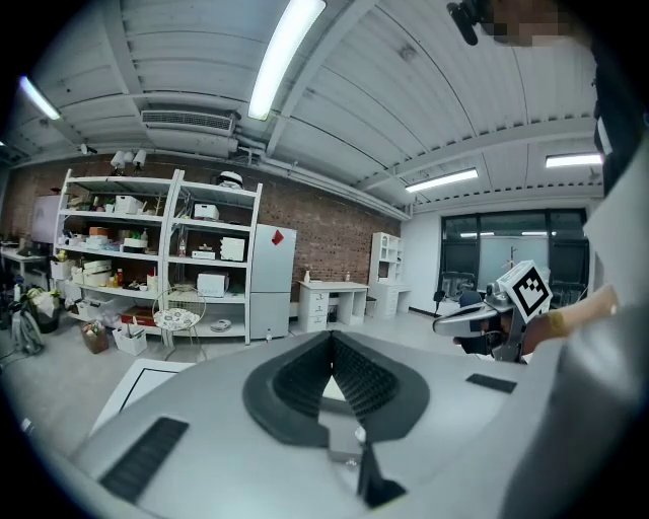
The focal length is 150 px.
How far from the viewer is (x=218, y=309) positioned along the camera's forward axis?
6.394 ft

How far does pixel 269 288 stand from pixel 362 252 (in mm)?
2293

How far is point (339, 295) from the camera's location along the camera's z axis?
299.7 cm

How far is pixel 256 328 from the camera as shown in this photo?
176.2 cm

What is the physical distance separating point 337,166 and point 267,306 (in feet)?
8.579

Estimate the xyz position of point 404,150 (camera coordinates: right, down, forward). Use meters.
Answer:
(1.141, -1.614, 1.873)

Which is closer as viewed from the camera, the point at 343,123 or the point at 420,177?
the point at 343,123

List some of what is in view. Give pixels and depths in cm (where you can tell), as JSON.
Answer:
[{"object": "tall white cabinet", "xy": [271, 284], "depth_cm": 185.7}, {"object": "red diamond sticker", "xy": [278, 238], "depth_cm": 187.6}, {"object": "shelves", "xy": [152, 253]}]

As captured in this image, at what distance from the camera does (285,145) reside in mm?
2044

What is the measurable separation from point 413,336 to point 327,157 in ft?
11.200

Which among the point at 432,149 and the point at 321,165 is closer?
the point at 432,149

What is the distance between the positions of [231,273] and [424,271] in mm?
4143

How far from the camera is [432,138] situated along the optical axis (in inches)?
58.30

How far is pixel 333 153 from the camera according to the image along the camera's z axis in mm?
2218

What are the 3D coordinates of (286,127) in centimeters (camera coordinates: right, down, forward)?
(-55.9, -178.0, 166.4)

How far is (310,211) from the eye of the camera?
108.09 inches

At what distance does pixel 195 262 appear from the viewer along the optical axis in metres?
1.370
